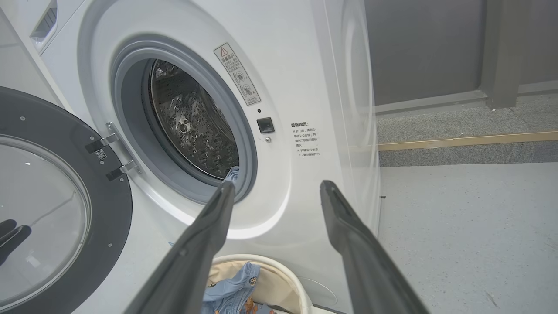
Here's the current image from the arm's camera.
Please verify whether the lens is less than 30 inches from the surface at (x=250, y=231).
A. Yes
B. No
A
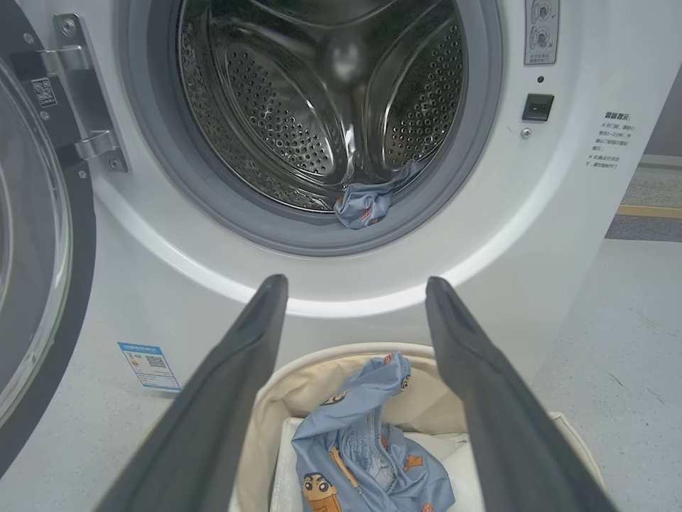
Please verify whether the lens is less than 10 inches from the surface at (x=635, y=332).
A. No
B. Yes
A
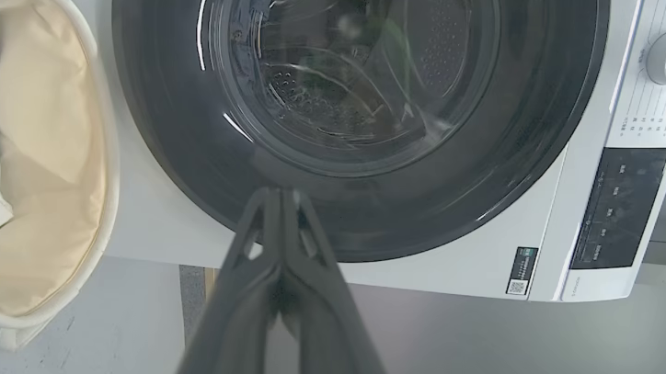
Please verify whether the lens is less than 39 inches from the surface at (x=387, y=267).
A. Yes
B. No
A
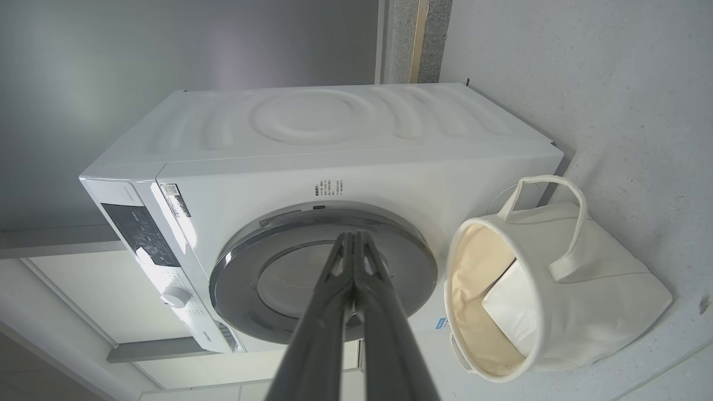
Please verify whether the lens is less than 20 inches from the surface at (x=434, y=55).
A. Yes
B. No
B
